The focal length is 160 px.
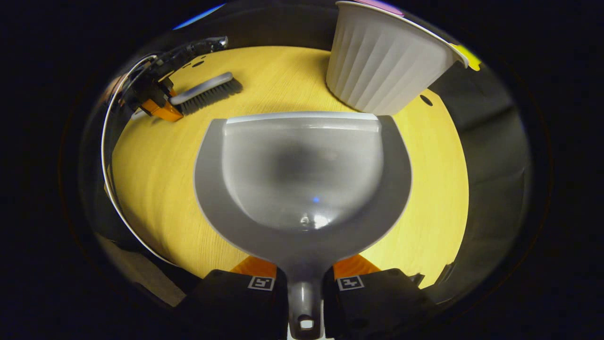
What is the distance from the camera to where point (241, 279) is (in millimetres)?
62

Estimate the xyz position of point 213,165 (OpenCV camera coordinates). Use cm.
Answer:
(-9.0, -1.0, 13.3)

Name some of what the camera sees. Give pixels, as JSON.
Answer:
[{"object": "white ribbed garbage bin", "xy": [381, 61]}, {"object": "desktop", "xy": [156, 179]}, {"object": "dustpan", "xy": [302, 179]}, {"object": "white cable", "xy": [103, 158]}, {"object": "broom", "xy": [207, 92]}]

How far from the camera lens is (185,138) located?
0.213 metres

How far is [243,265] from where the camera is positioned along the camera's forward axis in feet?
0.278

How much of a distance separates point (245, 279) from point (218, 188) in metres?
0.099

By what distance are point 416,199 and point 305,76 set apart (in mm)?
351

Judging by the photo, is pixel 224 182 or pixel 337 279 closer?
pixel 337 279

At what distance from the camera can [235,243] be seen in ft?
0.316

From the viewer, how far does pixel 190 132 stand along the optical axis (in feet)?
0.709

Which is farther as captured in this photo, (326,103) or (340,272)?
(326,103)

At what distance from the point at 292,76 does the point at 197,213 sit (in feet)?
1.124

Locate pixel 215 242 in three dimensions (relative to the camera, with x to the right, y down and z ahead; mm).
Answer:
(-131, 116, 176)

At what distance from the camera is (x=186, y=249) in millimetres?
167

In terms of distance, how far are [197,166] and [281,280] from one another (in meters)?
0.125

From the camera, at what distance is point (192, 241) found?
173mm

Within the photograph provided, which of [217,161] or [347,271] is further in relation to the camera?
[217,161]

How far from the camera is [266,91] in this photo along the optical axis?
245 mm
